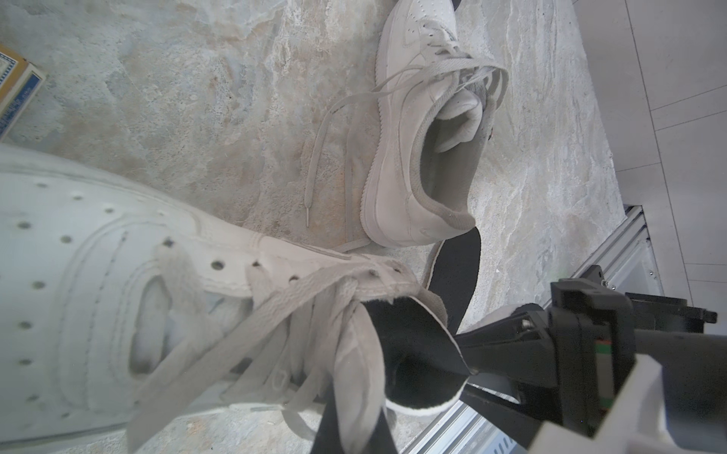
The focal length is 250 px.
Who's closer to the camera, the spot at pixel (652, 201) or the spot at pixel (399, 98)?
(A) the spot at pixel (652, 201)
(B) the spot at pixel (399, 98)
(B) the spot at pixel (399, 98)
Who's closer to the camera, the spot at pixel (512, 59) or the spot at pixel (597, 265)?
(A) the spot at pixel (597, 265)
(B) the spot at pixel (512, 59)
(B) the spot at pixel (512, 59)
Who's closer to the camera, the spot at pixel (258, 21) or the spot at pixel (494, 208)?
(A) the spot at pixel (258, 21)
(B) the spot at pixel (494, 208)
(A) the spot at pixel (258, 21)
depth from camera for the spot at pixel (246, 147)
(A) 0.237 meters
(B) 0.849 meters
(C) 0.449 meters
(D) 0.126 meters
(A) 0.237 meters
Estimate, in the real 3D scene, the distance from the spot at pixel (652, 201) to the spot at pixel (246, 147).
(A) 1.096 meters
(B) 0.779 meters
(B) 0.779 meters
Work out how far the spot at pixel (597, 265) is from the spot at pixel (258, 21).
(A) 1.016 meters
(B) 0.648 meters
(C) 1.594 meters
(B) 0.648 meters
